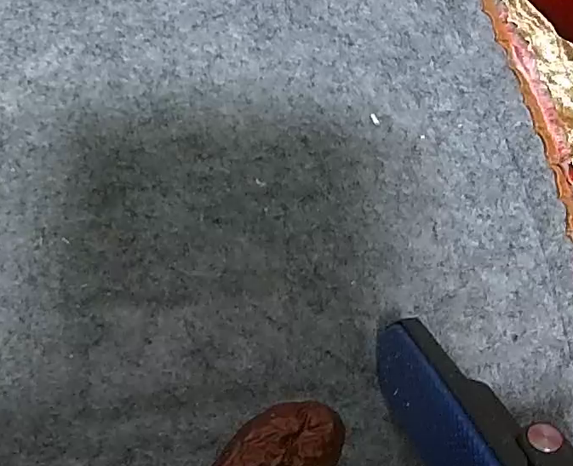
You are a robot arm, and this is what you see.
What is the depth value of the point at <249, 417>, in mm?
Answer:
roughly 100 millimetres
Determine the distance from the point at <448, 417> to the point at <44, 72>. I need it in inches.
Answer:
roughly 4.6 inches
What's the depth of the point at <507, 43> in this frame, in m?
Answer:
roughly 0.152 metres
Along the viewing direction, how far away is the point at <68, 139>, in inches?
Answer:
roughly 4.3 inches
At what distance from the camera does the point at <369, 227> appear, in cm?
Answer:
roughly 12.2 centimetres
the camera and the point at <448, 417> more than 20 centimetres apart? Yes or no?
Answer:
no
